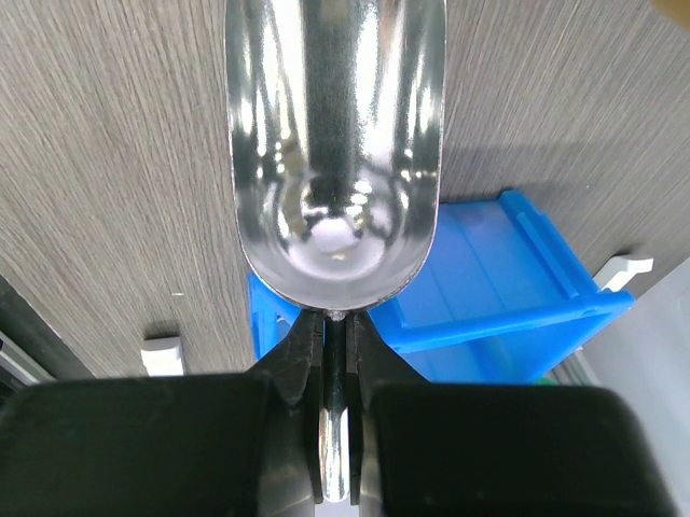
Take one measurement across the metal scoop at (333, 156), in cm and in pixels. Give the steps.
Real size: about 5.8 cm
Endpoints: (232, 156), (439, 156)
Size in the image = 439 - 232 = 207 px
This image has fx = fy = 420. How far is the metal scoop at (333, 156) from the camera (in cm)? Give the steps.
Depth = focal length * real size / size in the image = 420 * 5.8 / 207 = 11.8 cm
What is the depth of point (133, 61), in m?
0.184
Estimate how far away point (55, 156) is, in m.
0.209
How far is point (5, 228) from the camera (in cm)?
23.6
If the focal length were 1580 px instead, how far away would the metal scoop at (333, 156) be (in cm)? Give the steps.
Depth = focal length * real size / size in the image = 1580 * 5.8 / 207 = 44.3 cm
